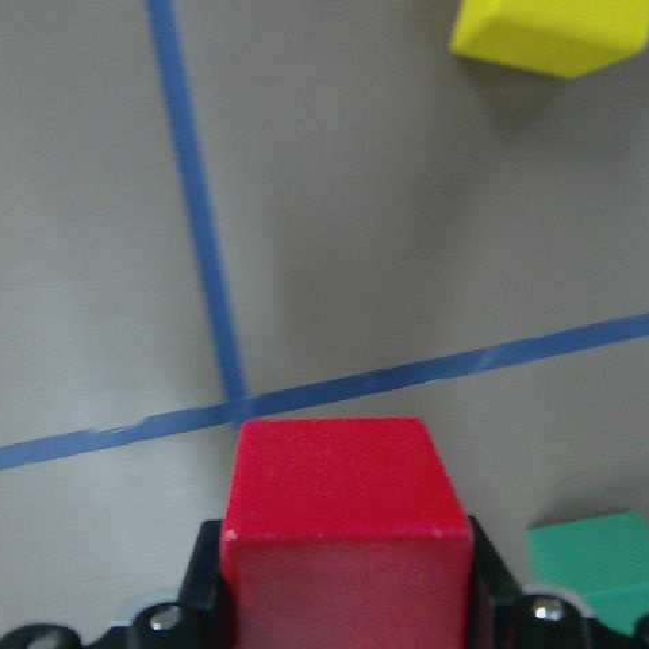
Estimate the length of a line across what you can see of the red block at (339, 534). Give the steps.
True size ≈ 4.9 cm
Endpoints: (222, 534), (471, 534)
Size in the image = 471 - 222 = 249 px
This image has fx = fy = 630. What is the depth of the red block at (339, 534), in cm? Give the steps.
Depth = focal length × true size / size in the image = 630 × 4.9 / 249 = 12.4 cm
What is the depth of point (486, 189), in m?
0.262
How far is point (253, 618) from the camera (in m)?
0.127
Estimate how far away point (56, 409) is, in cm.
27.3
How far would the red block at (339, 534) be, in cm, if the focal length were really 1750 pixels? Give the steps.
Depth = focal length × true size / size in the image = 1750 × 4.9 / 249 = 34.4 cm
